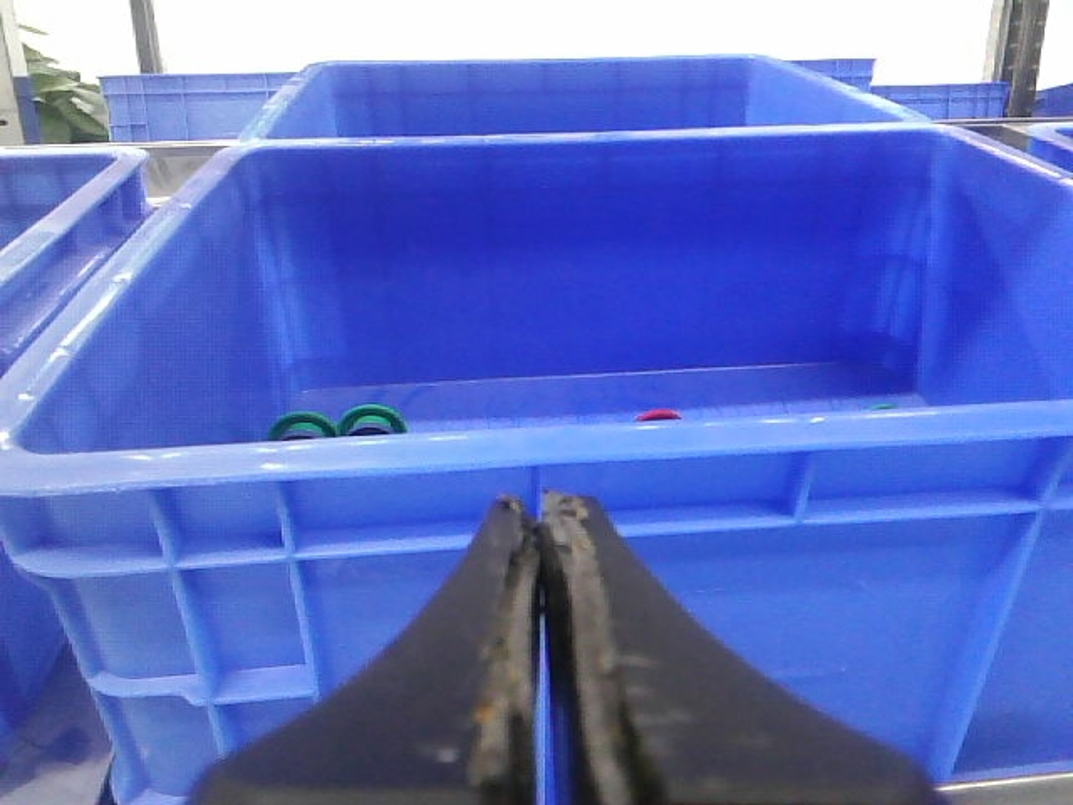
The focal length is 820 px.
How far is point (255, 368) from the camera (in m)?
0.453
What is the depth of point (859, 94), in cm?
60.5
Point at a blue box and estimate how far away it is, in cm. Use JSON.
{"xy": [840, 294], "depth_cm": 54.3}
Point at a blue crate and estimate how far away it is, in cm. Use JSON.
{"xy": [337, 99], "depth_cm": 77.2}
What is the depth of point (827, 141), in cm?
49.3
